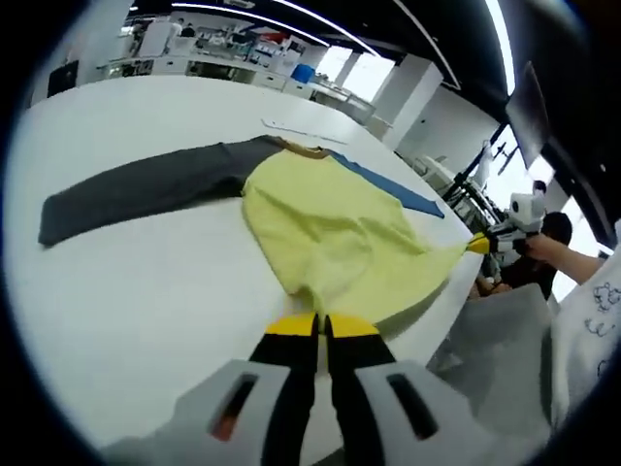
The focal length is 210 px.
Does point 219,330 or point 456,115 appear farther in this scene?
point 456,115

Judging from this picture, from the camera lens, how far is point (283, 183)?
0.997ft

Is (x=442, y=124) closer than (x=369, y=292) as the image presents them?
No

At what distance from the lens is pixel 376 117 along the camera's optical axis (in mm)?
3269

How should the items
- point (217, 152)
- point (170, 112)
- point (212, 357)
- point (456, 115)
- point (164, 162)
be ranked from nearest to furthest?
point (212, 357) < point (164, 162) < point (217, 152) < point (170, 112) < point (456, 115)

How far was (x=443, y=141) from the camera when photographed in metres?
3.87

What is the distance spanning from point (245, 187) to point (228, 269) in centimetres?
12.0

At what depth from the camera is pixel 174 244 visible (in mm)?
162

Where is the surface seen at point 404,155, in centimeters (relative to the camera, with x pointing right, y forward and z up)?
(218.9, 472.7, 188.5)

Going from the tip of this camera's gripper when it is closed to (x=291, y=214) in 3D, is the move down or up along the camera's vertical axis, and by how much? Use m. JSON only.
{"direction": "up", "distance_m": 0.069}

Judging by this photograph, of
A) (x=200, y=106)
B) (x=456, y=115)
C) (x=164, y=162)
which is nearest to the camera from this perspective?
(x=164, y=162)

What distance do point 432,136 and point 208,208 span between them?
5.28 metres

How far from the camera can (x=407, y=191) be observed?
22.27 inches

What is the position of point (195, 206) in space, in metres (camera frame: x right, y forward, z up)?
(-0.143, 0.205, 0.026)

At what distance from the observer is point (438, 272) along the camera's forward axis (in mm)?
274

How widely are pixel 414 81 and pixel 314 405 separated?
4.71 m

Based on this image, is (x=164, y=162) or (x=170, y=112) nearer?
(x=164, y=162)

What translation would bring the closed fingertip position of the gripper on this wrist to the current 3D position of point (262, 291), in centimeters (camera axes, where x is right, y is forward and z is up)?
(-4.9, 5.2, -0.7)

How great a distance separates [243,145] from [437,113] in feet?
17.58

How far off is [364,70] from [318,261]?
6.53 m

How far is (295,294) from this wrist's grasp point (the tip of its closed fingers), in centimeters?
6.8

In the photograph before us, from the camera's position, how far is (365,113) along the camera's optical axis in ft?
7.91

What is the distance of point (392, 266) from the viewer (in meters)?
0.27

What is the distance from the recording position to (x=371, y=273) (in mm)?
247

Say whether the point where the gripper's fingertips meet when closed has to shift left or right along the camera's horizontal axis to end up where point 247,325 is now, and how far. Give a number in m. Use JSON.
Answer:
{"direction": "left", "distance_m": 0.056}

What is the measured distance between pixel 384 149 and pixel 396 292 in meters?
0.79

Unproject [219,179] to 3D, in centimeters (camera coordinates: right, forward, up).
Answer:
(-12.2, 22.6, 6.1)
